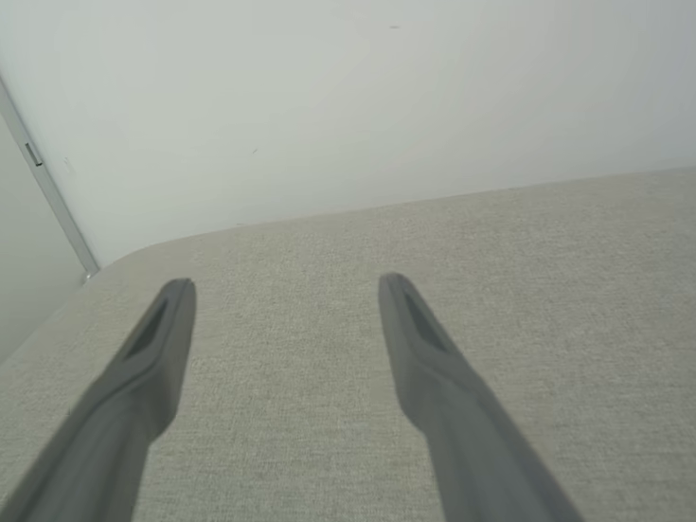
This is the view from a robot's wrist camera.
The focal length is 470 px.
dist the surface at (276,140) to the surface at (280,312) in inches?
15.0
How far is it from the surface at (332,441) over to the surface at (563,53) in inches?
21.5
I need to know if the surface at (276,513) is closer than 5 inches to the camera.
no
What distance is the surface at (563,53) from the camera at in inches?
22.5
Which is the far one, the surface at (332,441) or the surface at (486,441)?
surface at (332,441)
